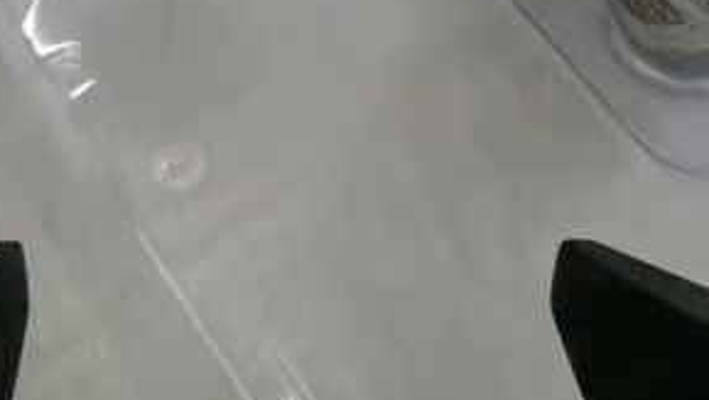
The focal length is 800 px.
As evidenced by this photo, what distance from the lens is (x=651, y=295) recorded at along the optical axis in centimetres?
9.4

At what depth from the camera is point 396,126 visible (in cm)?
33.1

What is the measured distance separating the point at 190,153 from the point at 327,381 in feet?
0.356

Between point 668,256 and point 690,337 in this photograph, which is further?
point 668,256

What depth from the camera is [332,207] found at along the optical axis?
0.322m

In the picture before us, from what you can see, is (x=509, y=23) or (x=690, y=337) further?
(x=509, y=23)

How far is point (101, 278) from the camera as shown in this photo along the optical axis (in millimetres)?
316

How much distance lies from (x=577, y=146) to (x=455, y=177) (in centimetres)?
4.9

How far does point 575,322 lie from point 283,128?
0.773 ft

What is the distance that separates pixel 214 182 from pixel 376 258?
0.073 m

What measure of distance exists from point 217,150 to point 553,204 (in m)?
0.135

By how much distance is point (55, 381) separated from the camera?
0.305 metres

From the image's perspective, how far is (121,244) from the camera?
0.320m

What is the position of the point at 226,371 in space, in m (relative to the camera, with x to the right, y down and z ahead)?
(-0.049, 0.065, 0.304)

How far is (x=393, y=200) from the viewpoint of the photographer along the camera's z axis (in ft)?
1.055

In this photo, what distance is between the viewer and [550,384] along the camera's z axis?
30.0 cm

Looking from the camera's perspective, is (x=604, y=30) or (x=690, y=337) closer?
(x=690, y=337)

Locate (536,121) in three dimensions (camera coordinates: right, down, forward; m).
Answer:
(0.071, -0.032, 0.329)

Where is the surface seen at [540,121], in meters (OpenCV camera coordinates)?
(0.072, -0.032, 0.329)

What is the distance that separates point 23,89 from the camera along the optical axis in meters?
0.342

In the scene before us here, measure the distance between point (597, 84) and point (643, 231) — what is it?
0.199 ft
